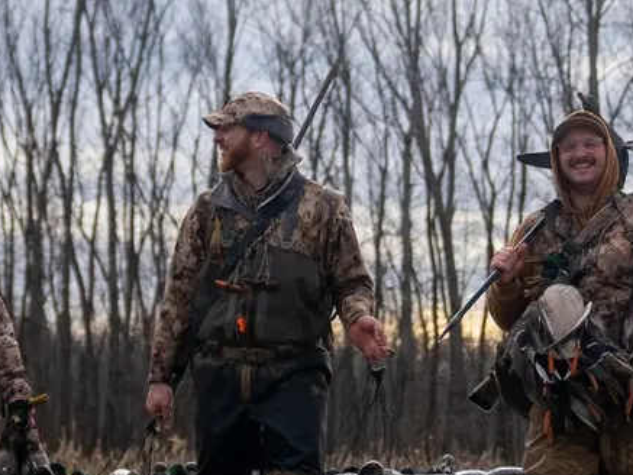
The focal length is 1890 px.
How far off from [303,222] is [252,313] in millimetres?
453

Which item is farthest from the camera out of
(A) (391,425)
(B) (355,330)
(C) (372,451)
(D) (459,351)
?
(D) (459,351)

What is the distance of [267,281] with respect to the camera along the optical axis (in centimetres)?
741

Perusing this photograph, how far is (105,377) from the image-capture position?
116 ft

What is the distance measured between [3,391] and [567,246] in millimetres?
2470

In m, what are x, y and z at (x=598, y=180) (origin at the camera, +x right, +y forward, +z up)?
(1.16, 7.84, 0.24)

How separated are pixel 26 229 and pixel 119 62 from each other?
3.20 m

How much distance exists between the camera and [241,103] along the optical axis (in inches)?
303

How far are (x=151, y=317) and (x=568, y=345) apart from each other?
24.9m

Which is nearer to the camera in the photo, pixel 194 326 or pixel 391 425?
pixel 194 326

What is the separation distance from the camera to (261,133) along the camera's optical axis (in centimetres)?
771

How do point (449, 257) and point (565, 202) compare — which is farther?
point (449, 257)

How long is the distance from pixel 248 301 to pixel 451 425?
21.4 m

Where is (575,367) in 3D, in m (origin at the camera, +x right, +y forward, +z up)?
(1.01, 7.38, -0.50)

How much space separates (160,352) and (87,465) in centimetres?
792

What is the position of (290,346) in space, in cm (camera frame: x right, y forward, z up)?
(-10, 744, -43)

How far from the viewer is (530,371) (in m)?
7.59

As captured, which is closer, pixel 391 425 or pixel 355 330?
pixel 355 330

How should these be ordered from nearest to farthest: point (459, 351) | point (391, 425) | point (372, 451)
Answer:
point (391, 425)
point (372, 451)
point (459, 351)

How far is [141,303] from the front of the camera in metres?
31.8

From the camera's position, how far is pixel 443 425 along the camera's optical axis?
2962 centimetres

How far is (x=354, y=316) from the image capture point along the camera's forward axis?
744 centimetres

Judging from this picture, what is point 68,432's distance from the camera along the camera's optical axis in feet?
92.0
